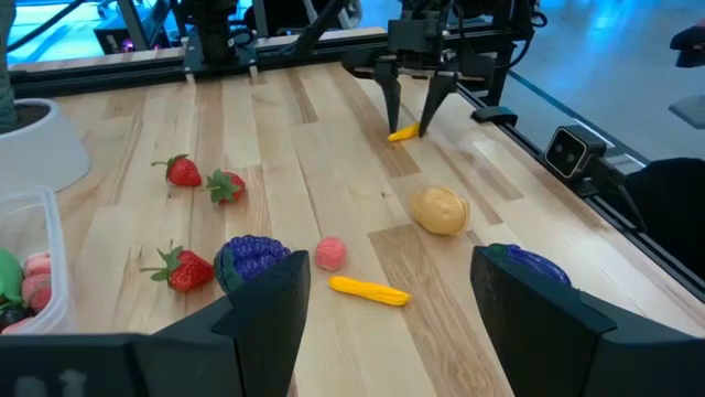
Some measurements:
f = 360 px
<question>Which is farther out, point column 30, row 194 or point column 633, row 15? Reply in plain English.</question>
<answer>My answer is point column 633, row 15.</answer>
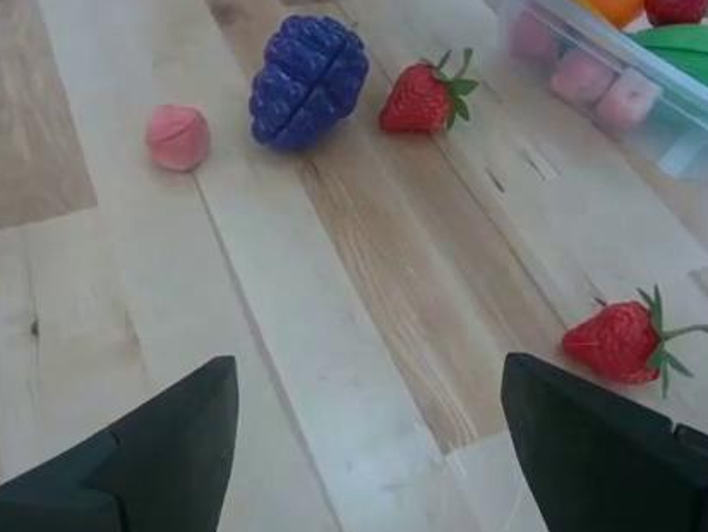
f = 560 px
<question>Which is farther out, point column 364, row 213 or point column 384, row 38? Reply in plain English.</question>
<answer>My answer is point column 384, row 38.</answer>
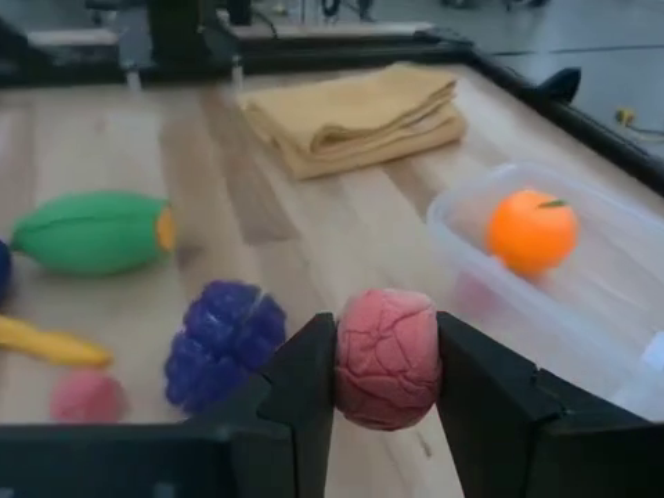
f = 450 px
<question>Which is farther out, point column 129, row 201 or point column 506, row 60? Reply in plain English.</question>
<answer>My answer is point column 506, row 60.</answer>
